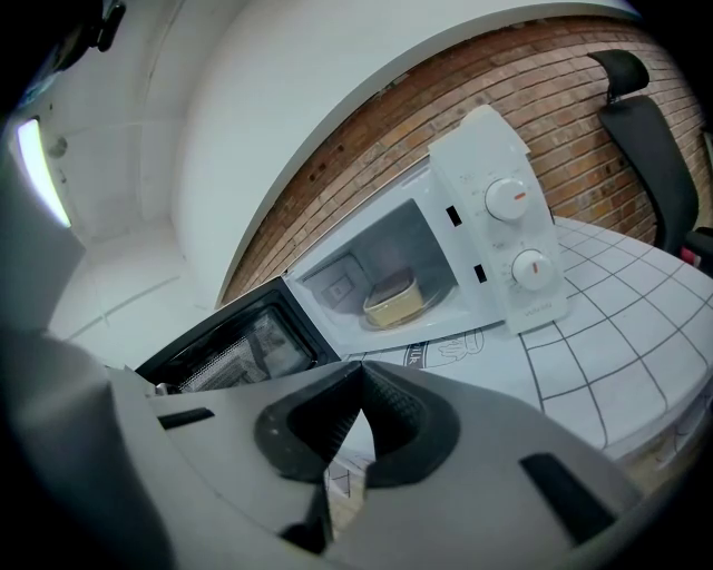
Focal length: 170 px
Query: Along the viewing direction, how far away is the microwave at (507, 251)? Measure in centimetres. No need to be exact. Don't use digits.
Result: Fourteen centimetres.
